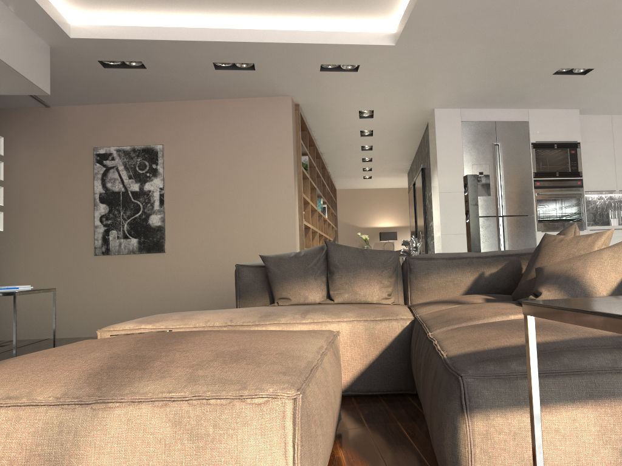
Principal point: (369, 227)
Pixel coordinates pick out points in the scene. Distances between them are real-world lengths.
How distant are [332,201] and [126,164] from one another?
6.13 m

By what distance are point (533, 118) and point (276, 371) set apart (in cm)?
612

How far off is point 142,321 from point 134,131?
12.2 feet

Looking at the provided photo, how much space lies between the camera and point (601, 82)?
5793 mm

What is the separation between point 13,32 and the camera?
371cm

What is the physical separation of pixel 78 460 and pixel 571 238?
2063mm

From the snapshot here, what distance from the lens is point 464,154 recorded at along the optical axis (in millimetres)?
6536

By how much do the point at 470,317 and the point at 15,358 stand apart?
148cm

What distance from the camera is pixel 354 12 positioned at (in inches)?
171

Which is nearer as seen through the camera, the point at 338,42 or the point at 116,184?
the point at 338,42

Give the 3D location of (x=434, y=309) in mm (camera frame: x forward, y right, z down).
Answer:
(2639, 317, 406)

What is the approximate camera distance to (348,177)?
1134 cm

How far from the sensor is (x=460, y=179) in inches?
255

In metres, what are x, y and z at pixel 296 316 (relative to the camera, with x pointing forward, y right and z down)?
(2.64, -0.36, 0.44)

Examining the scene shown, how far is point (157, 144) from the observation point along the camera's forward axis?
5.78m

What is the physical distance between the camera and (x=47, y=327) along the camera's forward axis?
5.66m

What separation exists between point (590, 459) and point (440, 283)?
82.0 inches

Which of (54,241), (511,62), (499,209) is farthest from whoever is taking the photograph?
(499,209)

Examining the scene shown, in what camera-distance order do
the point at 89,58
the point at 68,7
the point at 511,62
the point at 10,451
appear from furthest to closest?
the point at 511,62 > the point at 89,58 > the point at 68,7 > the point at 10,451

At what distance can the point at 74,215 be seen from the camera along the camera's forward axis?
574cm

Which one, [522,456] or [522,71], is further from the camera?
[522,71]

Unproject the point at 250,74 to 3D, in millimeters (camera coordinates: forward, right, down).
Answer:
(5119, -1140, -1465)

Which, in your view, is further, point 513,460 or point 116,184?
point 116,184
